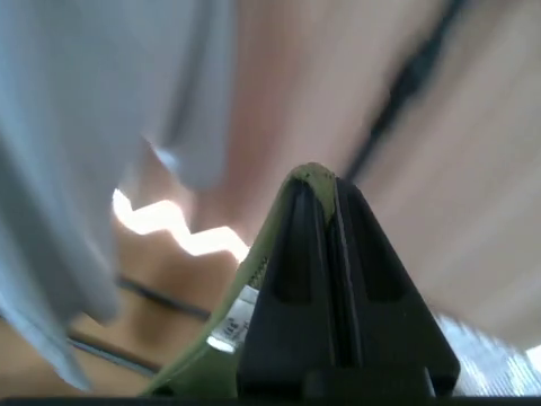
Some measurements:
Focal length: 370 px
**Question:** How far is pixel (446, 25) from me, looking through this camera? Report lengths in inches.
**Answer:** About 19.8 inches

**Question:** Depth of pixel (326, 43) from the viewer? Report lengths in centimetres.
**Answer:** About 56.6 centimetres

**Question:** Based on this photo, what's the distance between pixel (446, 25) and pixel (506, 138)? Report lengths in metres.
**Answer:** About 0.223 metres

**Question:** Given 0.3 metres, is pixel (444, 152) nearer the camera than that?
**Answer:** No

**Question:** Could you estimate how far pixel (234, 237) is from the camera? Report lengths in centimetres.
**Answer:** About 92.0 centimetres

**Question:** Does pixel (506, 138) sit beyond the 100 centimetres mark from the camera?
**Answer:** No

